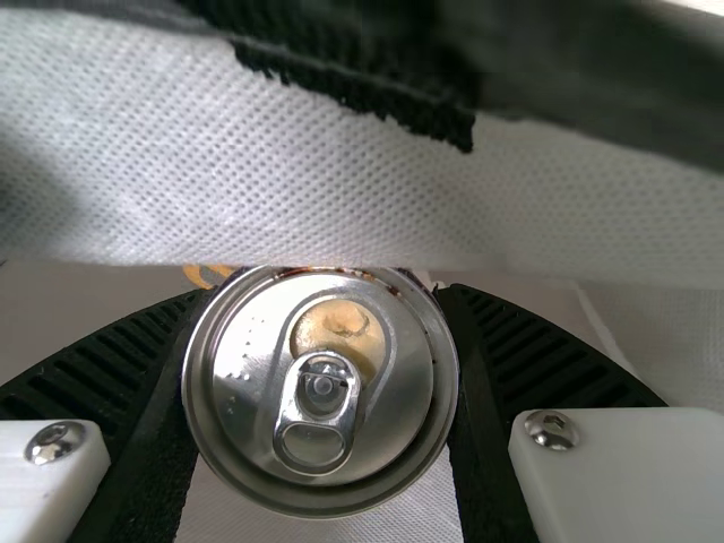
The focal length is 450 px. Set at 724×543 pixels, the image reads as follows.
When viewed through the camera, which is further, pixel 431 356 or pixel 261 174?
pixel 431 356

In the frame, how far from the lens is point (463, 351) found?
3.59 inches

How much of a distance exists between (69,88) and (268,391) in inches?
2.41

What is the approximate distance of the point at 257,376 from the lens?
0.292ft

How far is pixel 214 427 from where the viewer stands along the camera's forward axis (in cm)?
8.9

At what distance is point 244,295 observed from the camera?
0.294 ft

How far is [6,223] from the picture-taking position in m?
0.073

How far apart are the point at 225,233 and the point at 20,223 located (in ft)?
0.112

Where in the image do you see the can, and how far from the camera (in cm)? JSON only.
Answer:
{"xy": [322, 384], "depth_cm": 8.7}

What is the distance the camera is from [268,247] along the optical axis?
0.245ft

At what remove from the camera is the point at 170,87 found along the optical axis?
0.208 ft

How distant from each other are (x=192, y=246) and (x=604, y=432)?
0.235 ft

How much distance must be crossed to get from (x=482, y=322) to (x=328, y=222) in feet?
0.153

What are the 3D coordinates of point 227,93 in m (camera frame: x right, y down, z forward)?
(-0.019, -0.025, 0.064)

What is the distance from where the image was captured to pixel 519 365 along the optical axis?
8.4 centimetres

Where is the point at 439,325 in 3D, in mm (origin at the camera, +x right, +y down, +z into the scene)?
(16, 11, 91)
